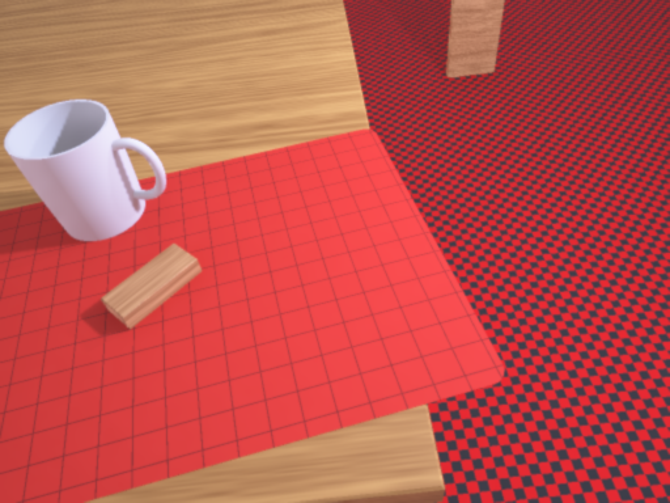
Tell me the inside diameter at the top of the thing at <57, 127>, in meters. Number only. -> 0.091
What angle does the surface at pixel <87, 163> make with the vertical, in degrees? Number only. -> 1
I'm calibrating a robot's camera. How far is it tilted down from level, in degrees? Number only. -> 47
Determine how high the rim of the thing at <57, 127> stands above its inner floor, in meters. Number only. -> 0.106
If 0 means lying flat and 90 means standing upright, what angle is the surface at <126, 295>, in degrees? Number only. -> 0
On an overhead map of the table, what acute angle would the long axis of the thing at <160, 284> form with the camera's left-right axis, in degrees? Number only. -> 50
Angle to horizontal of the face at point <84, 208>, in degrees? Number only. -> 87
